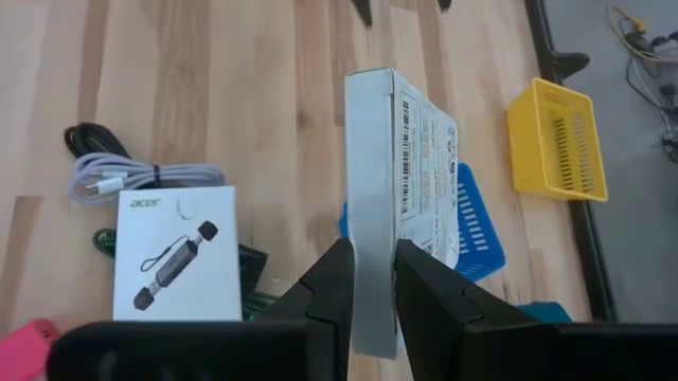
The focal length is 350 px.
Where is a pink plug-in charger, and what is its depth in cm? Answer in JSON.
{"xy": [24, 345], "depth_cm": 21.9}
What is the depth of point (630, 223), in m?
1.96
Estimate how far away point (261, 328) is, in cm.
3.6
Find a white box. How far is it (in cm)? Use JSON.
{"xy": [177, 273], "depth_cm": 24.9}
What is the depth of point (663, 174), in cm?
220.6
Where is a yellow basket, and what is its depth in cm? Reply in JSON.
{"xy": [556, 160], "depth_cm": 49.5}
